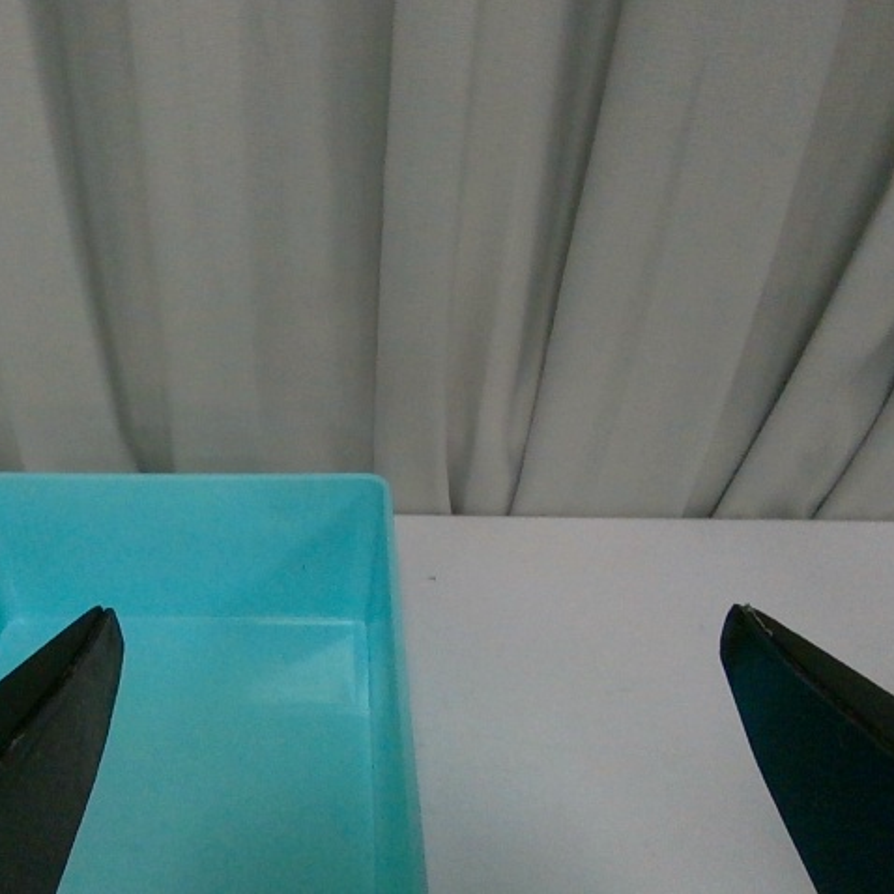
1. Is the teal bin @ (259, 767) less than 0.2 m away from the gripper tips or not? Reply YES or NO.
NO
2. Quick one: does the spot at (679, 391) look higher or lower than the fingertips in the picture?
higher
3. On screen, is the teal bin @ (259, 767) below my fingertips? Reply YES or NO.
YES
